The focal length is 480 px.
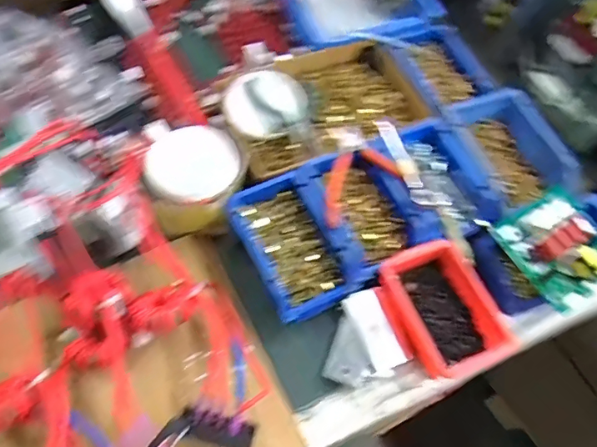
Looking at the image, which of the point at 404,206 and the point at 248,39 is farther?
the point at 248,39

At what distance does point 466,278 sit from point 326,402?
0.719ft

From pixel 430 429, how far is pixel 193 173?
0.995 meters

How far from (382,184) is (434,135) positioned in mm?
110

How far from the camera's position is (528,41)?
2.632 ft

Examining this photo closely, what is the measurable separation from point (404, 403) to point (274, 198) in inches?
11.32

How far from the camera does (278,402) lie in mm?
524

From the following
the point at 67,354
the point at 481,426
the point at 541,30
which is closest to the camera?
the point at 67,354

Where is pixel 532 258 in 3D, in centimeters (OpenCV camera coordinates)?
(27.3, 4.0, 56.4)

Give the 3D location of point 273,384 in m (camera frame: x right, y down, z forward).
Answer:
(-0.028, 0.176, 0.531)

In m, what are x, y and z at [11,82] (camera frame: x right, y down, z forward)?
(-0.393, -0.193, 0.661)

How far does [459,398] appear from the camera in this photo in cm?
128.2

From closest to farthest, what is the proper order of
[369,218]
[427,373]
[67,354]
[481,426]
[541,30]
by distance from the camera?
[67,354], [427,373], [369,218], [541,30], [481,426]

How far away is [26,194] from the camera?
516 mm

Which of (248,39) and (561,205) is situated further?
(248,39)

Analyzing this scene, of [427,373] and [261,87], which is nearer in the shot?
[427,373]

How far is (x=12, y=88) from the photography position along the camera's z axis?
0.665 meters

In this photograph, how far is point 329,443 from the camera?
0.518m

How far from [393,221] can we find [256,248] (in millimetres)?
175

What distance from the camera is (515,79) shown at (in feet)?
2.892

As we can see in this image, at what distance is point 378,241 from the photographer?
61.0 cm

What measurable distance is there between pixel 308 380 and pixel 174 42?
58.0 cm

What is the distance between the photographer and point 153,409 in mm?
506
